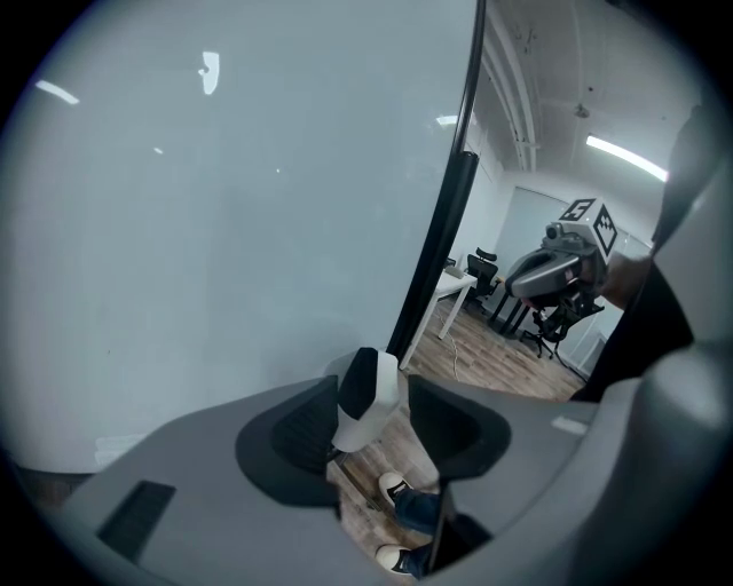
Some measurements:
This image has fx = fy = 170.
- lens-to-spot at (526, 245) distance: 225.8 cm
- range the spot at (440, 319) to the spot at (368, 322): 226.1 cm
- the spot at (418, 164) range from camera: 10.7 cm
- estimated depth of the spot at (440, 319): 217.9 cm
- distance camera to the spot at (341, 230): 9.6 cm
- sensor-to-spot at (387, 345) distance: 21.6 cm
- distance from camera to the spot at (442, 142): 11.0 cm
- depth to the spot at (368, 322): 16.2 cm
